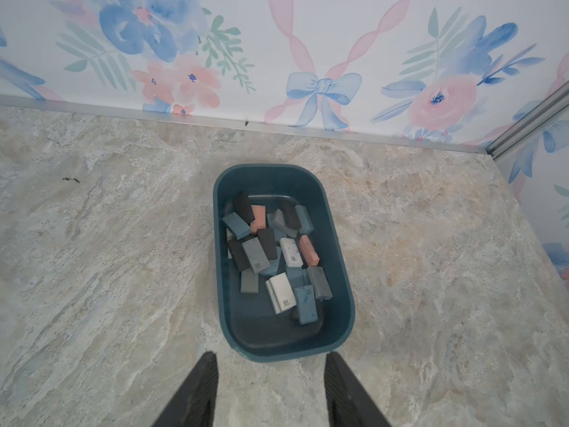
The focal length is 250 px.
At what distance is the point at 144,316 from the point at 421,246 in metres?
0.456

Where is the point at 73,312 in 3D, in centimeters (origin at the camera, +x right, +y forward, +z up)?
(-25.4, 28.5, -11.1)

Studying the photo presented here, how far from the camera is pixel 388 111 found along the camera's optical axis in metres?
0.553

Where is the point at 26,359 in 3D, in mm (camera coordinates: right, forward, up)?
(-284, 255, -150)

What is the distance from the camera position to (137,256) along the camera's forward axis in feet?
1.086

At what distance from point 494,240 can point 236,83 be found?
1.889 ft

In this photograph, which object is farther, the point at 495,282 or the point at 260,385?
the point at 495,282

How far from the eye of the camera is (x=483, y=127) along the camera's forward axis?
2.064 ft

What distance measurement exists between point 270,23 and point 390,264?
406 mm

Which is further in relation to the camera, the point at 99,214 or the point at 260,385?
the point at 99,214

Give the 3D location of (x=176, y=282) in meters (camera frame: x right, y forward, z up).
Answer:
(-0.147, 0.329, -0.087)

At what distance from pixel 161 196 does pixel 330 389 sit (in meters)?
0.367

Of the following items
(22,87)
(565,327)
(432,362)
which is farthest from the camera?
(565,327)

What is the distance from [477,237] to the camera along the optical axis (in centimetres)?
50.7

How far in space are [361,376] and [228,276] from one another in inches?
8.65

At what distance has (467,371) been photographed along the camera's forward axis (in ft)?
1.236

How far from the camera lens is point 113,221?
0.343 meters

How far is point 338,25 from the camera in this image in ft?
1.323

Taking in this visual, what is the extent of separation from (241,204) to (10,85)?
0.433m

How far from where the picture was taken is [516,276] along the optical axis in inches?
19.11

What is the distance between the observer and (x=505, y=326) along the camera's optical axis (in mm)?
430

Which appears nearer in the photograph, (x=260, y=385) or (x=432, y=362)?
(x=260, y=385)

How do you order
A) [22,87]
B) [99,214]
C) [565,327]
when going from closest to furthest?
[99,214] < [22,87] < [565,327]
